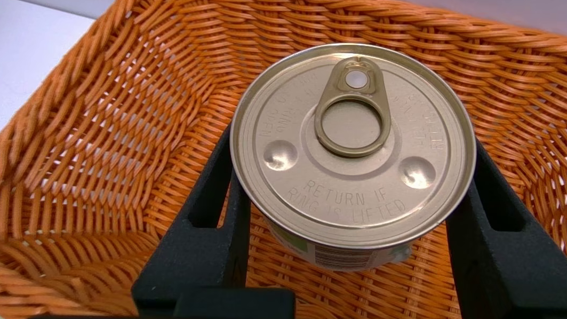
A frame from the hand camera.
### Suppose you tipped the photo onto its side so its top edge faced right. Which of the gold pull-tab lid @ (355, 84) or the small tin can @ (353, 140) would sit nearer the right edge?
the gold pull-tab lid

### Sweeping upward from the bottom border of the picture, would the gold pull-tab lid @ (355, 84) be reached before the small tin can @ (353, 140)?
no

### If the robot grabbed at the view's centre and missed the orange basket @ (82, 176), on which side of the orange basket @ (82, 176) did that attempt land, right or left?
right

